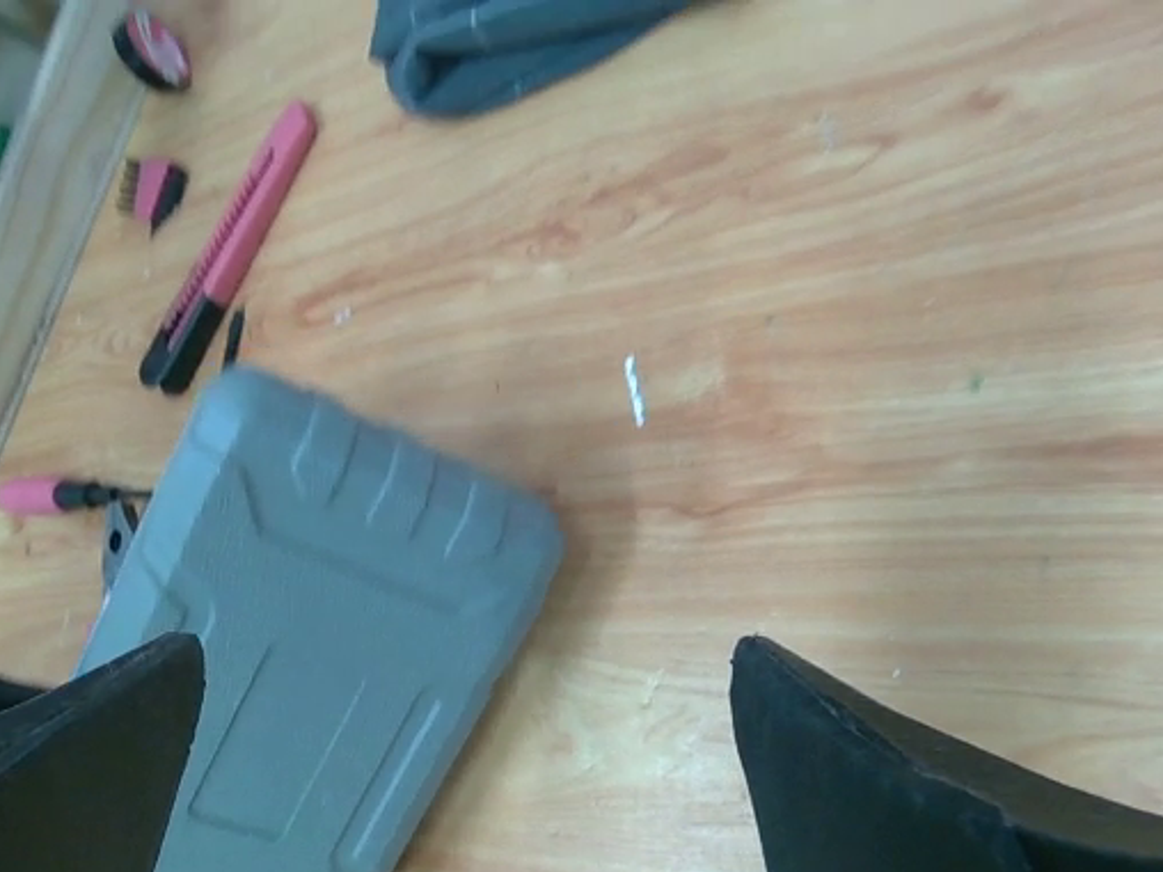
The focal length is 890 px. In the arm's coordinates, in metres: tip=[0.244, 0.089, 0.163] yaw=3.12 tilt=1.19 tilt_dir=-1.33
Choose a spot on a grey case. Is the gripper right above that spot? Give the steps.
Grey case: at (358, 577)
Spot straight below the gripper: (746, 707)
Error right in the picture ≈ -0.085 m
Error up in the picture ≈ 0.035 m
Picture right, in the arm's axes = (cos(yaw), sin(yaw)) = (cos(3.12), sin(3.12)) = (-1.000, 0.022)
Picture up, in the arm's axes = (-sin(yaw), cos(yaw)) = (-0.022, -1.000)
Move = error right × picture right + error up × picture up = -0.085 × (-1.000, 0.022) + 0.035 × (-0.022, -1.000) = (0.084, -0.037) m
New position = tip + move = (0.244, 0.089) + (0.084, -0.037) = (0.328, 0.052) m
Length of the move = √(0.084² + (-0.037)²) = 0.092 m
Lined up (within 0.02 m)? 0.092 ≥ 0.02, so no
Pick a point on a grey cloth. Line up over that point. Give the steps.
Grey cloth: at (454, 56)
Spot straight below the gripper: (746, 707)
Error right in the picture ≈ -0.091 m
Error up in the picture ≈ 0.259 m
Picture right, in the arm's axes = (cos(yaw), sin(yaw)) = (cos(3.12), sin(3.12)) = (-1.000, 0.022)
Picture up, in the arm's axes = (-sin(yaw), cos(yaw)) = (-0.022, -1.000)
Move = error right × picture right + error up × picture up = -0.091 × (-1.000, 0.022) + 0.259 × (-0.022, -1.000) = (0.085, -0.261) m
New position = tip + move = (0.244, 0.089) + (0.085, -0.261) = (0.329, -0.172) m
Length of the move = √(0.085² + (-0.261)²) = 0.274 m
Lined up already (within 0.02 m)? 0.274 ≥ 0.02, so no
